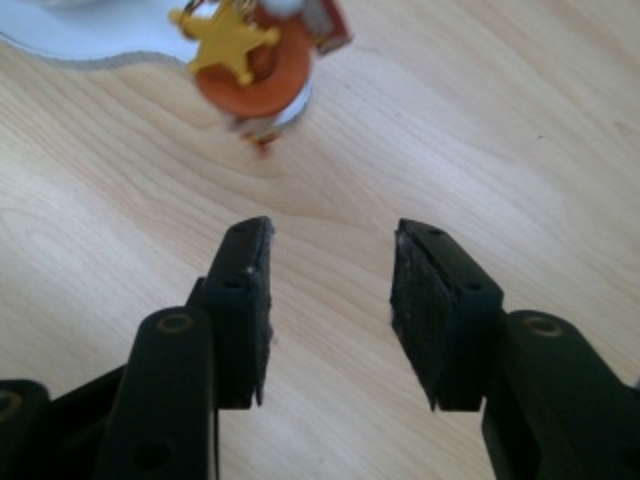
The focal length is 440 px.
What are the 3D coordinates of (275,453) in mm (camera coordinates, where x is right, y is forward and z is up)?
(-30, 285, -141)

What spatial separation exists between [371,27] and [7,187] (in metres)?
0.249

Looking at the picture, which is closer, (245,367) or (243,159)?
(245,367)

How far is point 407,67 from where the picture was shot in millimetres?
279

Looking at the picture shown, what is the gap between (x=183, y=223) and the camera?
270mm

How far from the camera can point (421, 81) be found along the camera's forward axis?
28.0cm

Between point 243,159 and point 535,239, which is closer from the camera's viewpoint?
point 243,159

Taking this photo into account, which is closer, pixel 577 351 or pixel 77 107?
pixel 577 351

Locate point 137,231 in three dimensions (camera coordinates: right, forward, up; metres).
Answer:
(-0.115, 0.267, 0.006)

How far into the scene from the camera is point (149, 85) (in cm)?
26.4

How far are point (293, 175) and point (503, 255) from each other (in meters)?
0.148

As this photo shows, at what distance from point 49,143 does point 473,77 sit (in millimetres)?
271

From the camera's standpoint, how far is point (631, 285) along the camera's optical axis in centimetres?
30.3

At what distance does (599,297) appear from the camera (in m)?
0.301

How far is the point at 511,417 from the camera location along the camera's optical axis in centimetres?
6.9

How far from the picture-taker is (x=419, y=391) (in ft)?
0.957

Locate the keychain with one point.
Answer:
(257, 53)

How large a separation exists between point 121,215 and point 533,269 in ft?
0.885
